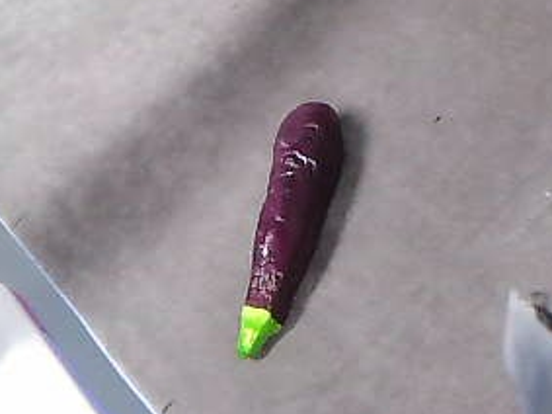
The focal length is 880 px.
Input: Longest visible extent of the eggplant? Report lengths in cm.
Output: 15 cm.
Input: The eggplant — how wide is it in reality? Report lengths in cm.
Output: 4 cm.
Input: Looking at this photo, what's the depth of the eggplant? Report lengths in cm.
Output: 54 cm.
